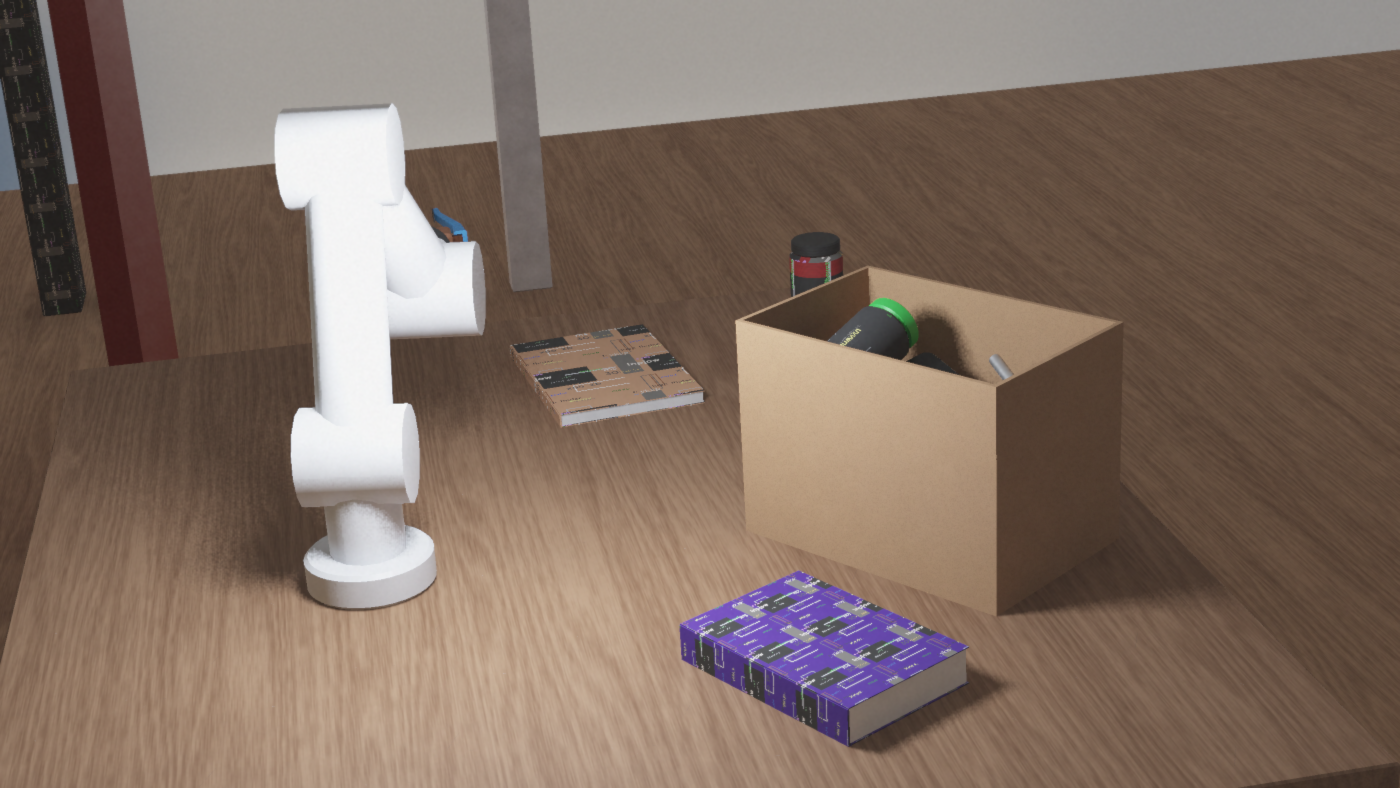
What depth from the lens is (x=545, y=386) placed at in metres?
2.399

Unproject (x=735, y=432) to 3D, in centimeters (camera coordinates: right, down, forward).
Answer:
(3.9, 4.2, 227.8)

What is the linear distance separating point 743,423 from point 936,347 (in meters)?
0.216

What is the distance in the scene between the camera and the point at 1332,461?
3923mm

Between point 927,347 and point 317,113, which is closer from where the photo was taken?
point 317,113

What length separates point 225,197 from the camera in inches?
240.28

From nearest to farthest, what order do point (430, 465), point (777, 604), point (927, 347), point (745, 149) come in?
1. point (777, 604)
2. point (927, 347)
3. point (430, 465)
4. point (745, 149)

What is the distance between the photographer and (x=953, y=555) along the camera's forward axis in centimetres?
186.1

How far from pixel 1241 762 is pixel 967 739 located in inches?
8.36

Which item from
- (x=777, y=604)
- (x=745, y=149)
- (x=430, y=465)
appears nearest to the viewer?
(x=777, y=604)

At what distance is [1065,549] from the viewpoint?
1.912m

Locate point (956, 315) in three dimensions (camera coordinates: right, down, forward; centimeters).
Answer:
(25.1, -7.7, 202.9)

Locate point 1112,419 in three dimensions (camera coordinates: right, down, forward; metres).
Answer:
(0.383, 0.024, 1.924)

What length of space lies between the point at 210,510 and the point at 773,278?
307.3 centimetres

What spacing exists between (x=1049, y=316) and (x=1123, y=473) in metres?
2.040

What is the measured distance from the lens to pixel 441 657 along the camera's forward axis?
72.15 inches

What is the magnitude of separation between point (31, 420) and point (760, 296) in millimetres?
2360

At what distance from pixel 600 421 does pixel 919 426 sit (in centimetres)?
57.7

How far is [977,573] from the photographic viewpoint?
184.8 cm

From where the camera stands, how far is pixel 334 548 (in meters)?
1.942

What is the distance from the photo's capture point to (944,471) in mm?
1838
